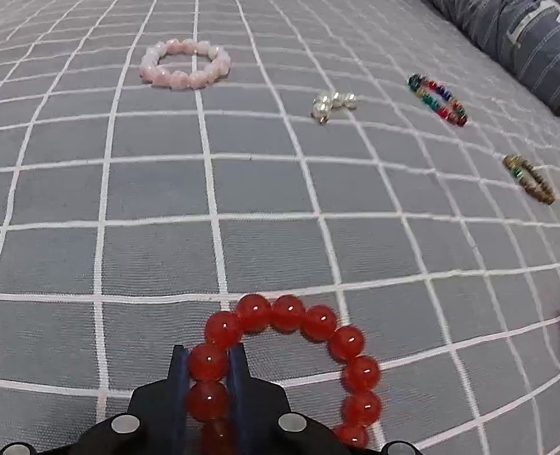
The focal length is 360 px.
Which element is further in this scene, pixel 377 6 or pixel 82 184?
pixel 377 6

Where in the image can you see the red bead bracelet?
[288, 368]

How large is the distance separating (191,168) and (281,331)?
0.09m

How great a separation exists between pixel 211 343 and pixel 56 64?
247 mm

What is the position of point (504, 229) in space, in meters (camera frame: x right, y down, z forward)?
(0.157, -0.004, 0.211)

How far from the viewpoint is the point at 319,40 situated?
0.33 metres

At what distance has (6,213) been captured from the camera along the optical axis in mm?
131

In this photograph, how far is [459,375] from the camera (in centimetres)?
13.6

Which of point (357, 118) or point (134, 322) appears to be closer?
point (134, 322)

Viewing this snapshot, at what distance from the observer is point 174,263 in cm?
13.7

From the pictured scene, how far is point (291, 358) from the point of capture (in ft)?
0.41

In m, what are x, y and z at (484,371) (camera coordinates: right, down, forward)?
(0.102, 0.063, 0.140)

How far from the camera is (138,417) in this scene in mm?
69

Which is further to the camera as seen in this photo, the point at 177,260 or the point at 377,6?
the point at 377,6

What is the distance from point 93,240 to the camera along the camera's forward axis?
0.13 metres

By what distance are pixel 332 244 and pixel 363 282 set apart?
0.87 inches

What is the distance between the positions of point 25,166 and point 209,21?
0.25 metres

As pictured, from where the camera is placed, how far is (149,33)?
0.27m
